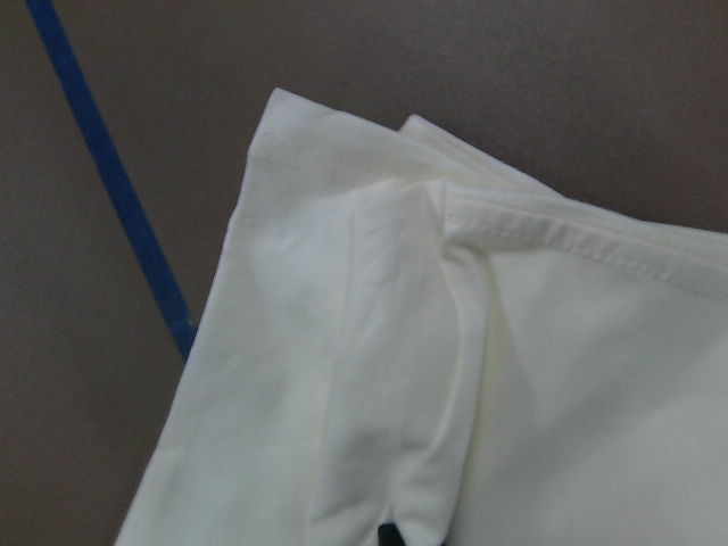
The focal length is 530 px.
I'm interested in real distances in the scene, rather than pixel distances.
direct distance the spot at x=554, y=273–the spot at x=107, y=519: 18 cm
the spot at x=170, y=162 range from camera: 19 cm
true distance the spot at x=576, y=491 to the spot at x=200, y=516: 12 cm
